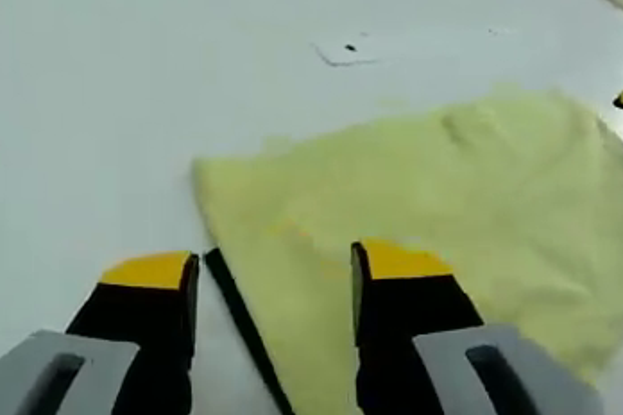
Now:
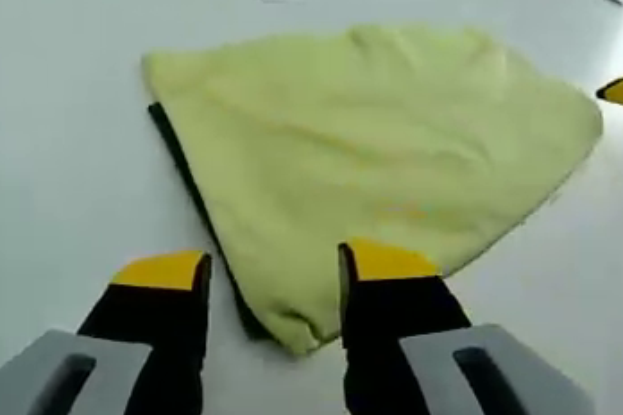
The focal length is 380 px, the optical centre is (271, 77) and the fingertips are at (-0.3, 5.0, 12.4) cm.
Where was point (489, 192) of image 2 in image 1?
[592, 326]
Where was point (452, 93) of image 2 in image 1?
[551, 196]
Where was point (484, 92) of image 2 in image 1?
[583, 189]
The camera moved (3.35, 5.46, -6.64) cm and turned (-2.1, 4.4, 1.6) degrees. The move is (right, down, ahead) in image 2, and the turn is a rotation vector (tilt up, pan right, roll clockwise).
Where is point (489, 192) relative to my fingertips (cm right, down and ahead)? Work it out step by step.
In image 1: (592, 326)
Lens distortion: too large to triangulate
Depth ≈ 19.5 cm
Right of the camera ≈ 13.2 cm
Down from the camera ≈ 6.9 cm
From the fingertips = (right, down, depth) - fingertips = (13.2, 6.9, 19.5) - (-0.3, 5.0, 12.4) = (13.5, 1.9, 7.1) cm
Is that point where the fingertips would close? no
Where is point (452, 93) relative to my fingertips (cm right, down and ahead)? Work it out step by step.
In image 1: (551, 196)
Lens distortion: too large to triangulate
Depth ≈ 27.7 cm
Right of the camera ≈ 14.3 cm
Down from the camera ≈ 1.3 cm
From the fingertips = (right, down, depth) - fingertips = (14.3, 1.3, 27.7) - (-0.3, 5.0, 12.4) = (14.6, -3.7, 15.3) cm
Is that point where the fingertips would close? no
